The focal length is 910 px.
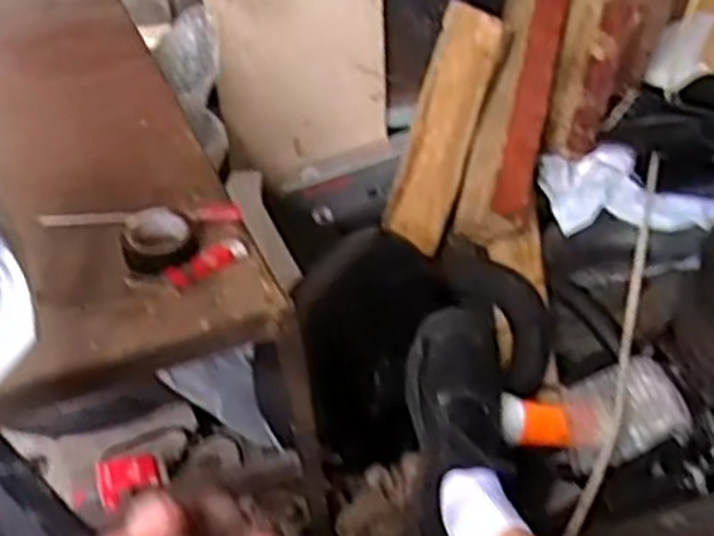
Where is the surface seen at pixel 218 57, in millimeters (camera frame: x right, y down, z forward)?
(-180, -273, 1197)

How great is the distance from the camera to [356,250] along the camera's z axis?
3.508ft

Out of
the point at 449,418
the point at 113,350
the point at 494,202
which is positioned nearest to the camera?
the point at 113,350

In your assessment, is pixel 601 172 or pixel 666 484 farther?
pixel 601 172

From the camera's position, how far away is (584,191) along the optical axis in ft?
3.912

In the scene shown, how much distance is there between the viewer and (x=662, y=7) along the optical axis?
1.236 meters

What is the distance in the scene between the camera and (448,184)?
1.277m

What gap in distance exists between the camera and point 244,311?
0.766 metres

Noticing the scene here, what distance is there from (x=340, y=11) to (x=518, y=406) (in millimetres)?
576

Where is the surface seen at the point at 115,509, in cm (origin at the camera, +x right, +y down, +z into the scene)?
(-27.6, 27.6, 103.1)

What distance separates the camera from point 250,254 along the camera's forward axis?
0.819 m

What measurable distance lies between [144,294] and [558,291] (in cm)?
59.8

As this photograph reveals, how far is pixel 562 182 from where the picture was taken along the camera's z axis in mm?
1213

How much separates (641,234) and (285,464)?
0.534 metres

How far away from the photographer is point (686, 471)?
1.027 metres

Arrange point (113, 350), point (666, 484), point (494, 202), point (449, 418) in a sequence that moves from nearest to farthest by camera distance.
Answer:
point (113, 350), point (449, 418), point (666, 484), point (494, 202)

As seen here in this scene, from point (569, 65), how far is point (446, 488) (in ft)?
2.149

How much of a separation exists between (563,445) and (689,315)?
212 millimetres

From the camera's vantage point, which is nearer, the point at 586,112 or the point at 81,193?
the point at 81,193

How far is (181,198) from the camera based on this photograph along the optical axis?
90.6 cm

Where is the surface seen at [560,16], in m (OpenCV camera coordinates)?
(0.284, -0.350, 1.279)

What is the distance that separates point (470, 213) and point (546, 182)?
0.404 feet

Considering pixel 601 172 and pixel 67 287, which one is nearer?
pixel 67 287
